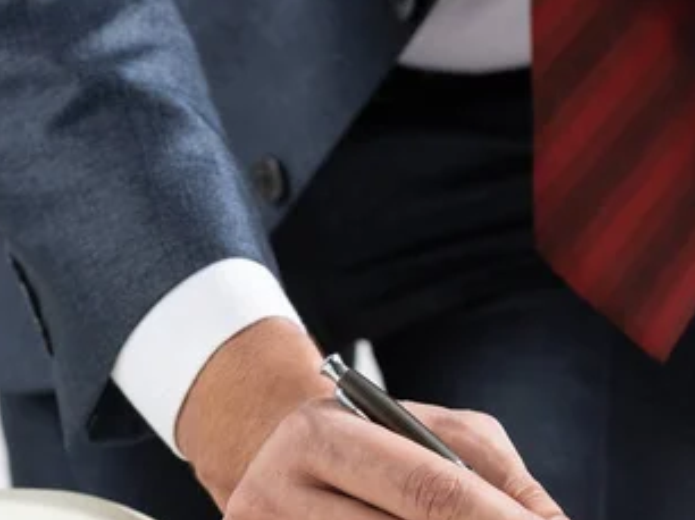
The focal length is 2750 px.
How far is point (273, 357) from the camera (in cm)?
96.7
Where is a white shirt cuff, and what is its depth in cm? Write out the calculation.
Position in the image: (191, 337)
Opposite edges: (130, 400), (262, 266)
Apparent span = sqrt((262 - 130)^2 + (400 - 266)^2) = 188 px
True span: about 6.8 cm
Depth = focal length * true span / apparent span = 2750 * 6.8 / 188 = 99.5 cm
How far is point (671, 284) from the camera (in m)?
1.199
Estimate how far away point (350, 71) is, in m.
1.160
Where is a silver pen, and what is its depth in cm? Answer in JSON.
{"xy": [428, 439], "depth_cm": 88.2}
